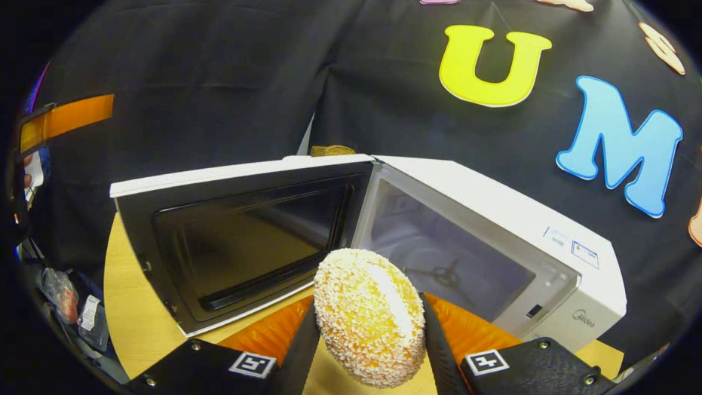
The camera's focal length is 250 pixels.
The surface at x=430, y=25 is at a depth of 59.4 centimeters.
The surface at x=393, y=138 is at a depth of 76.9 centimeters.
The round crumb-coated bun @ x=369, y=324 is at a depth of 10.2 centimeters.
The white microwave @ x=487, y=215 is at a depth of 23.5 centimeters.
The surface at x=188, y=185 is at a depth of 16.5 centimeters.
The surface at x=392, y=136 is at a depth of 77.2 centimeters.
